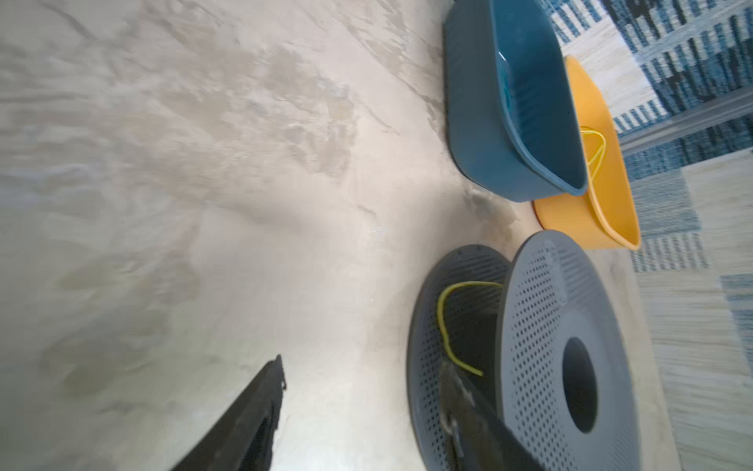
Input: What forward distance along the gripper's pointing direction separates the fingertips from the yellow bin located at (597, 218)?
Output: 7.9 inches
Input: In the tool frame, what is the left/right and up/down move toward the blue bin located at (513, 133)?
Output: 4.8 inches to the right / 2.2 inches up
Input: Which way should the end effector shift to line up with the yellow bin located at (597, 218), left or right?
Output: right
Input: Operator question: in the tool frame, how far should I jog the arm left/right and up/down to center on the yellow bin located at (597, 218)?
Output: 10.4 inches to the right / 1.4 inches down
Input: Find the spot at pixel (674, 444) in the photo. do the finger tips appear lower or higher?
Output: higher
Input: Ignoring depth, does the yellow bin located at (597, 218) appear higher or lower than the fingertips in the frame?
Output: higher
